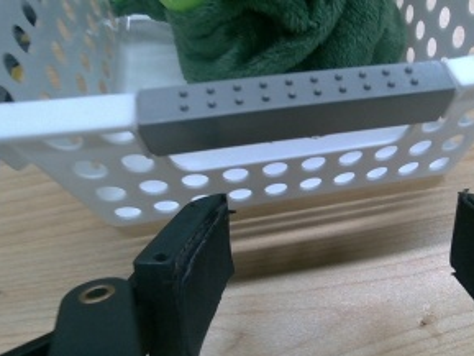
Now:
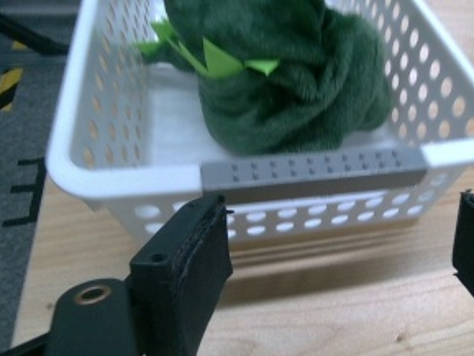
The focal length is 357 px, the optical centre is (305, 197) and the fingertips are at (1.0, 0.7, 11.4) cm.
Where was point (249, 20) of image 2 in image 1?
out of view
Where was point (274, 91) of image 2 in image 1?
[256, 22]
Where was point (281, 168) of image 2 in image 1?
[248, 93]
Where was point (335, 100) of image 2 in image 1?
[333, 31]
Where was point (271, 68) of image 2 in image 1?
out of view
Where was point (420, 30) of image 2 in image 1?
out of view
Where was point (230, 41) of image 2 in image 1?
out of view
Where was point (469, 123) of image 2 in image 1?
out of view
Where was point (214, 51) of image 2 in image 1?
out of view
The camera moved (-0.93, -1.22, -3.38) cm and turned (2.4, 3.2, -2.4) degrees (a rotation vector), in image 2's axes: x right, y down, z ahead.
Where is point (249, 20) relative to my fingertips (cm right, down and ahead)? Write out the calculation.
Same point in image 1: out of view, so can't triangulate
Depth by eye ≈ 15.7 cm
Right of the camera = (x - centre x) * depth / focal length = (249 - 305) * 15.7 / 357 = -2.5 cm
Down from the camera = (y - centre y) * depth / focal length = (20 - 197) * 15.7 / 357 = -7.8 cm
Offset = (right, down, depth) - fingertips = (-2.5, -7.8, 15.7) - (1.0, 0.7, 11.4) = (-3.5, -8.5, 4.3) cm
Is that point where the fingertips would close? no
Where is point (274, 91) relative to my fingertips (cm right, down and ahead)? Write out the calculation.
Same point in image 1: (256, 22)
Lens distortion: small
With the camera's turn undone = (256, 22) rotated by (-2.4, -3.2, 2.4) degrees = (244, 37)
Disparity in y = 37 - 91 = -54 px
Pixels from centre = 37 - 197 = -160 px
Depth = (focal length * move down - pixels from centre * move ahead) / disparity = (357 * (-1.22) - (-160) * (-3.38)) / (-54) = (-435.54 - 540.8) / (-54) = -976.34 / (-54) = 18.1 cm
Right of the camera = (x - centre x) * depth / focal length = (274 - 305) * 18.1 / 357 = -1.6 cm
Down from the camera = (y - centre y) * depth / focal length = (91 - 197) * 18.1 / 357 = -5.4 cm
Offset = (right, down, depth) - fingertips = (-1.6, -5.4, 18.1) - (1.0, 0.7, 11.4) = (-2.6, -6.1, 6.7) cm
Is that point where the fingertips would close? no
